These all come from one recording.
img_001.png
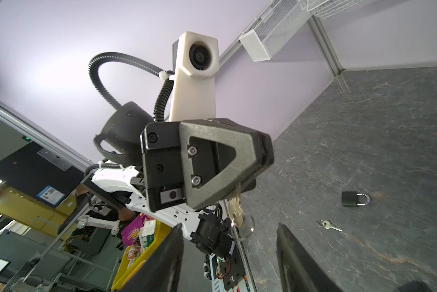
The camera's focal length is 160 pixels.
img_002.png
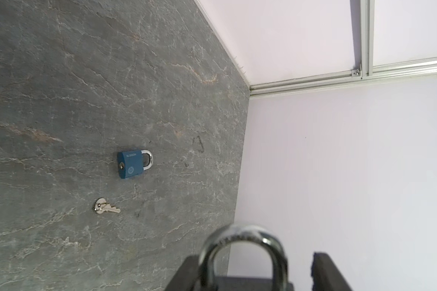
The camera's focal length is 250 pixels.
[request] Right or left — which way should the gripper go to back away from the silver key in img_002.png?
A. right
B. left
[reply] A
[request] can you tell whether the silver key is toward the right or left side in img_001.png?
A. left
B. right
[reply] B
